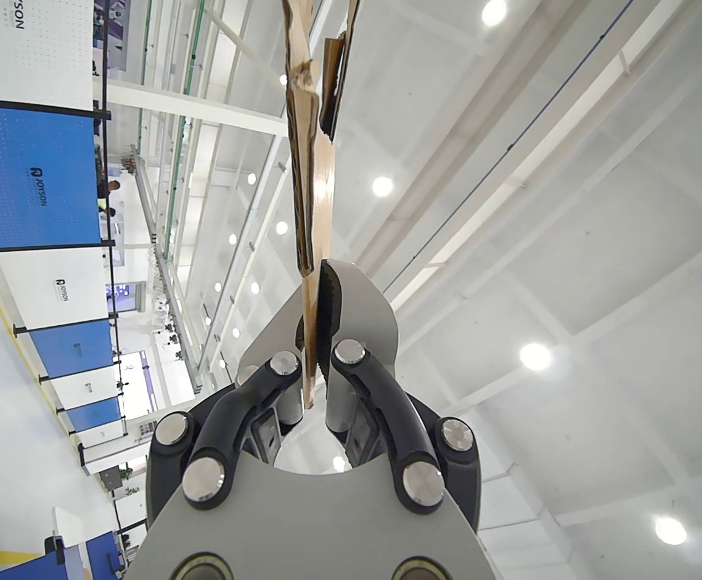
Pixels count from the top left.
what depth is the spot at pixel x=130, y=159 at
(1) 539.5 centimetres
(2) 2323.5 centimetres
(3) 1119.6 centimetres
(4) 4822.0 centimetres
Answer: (1)
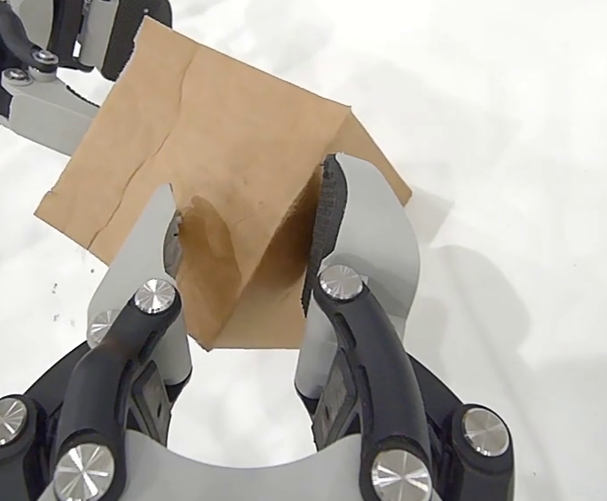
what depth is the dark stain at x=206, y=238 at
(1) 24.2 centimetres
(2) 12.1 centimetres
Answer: (2)
